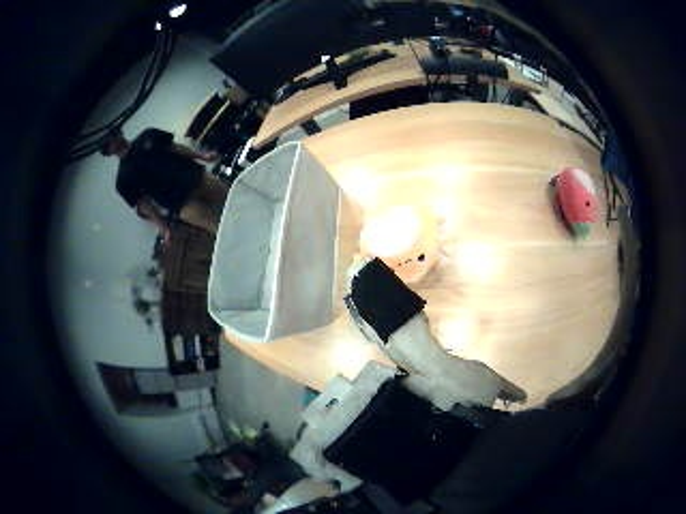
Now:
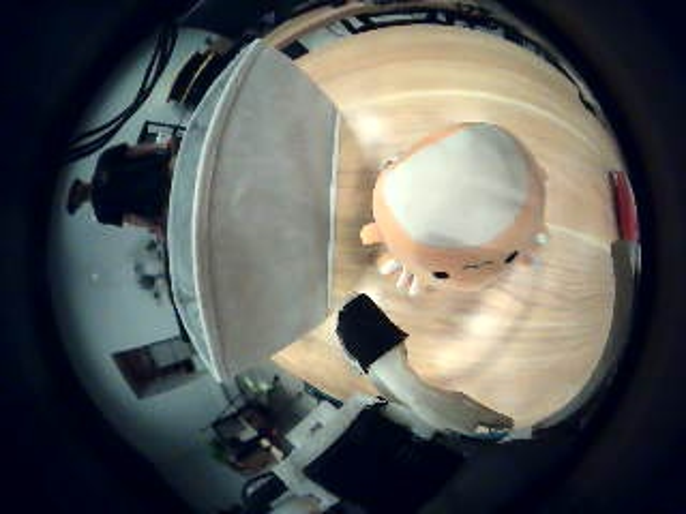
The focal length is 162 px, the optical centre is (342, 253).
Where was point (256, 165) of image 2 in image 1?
[304, 221]
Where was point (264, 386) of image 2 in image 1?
[251, 433]
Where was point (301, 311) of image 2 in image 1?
[317, 308]
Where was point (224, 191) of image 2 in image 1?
[292, 231]
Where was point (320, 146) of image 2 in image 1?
[331, 212]
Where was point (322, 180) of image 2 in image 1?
[331, 232]
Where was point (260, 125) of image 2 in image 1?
[306, 201]
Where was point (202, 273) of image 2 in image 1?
[280, 265]
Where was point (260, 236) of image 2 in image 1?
[303, 256]
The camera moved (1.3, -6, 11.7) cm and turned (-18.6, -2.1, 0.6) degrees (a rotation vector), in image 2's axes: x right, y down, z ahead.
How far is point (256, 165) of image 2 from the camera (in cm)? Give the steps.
Same point in image 1: (304, 221)
Lens distortion: too large to triangulate
Estimated depth ≈ 10.3 cm
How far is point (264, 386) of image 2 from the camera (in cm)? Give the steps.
Same point in image 1: (251, 433)
Lens distortion: too large to triangulate
Estimated depth ≈ 183.8 cm
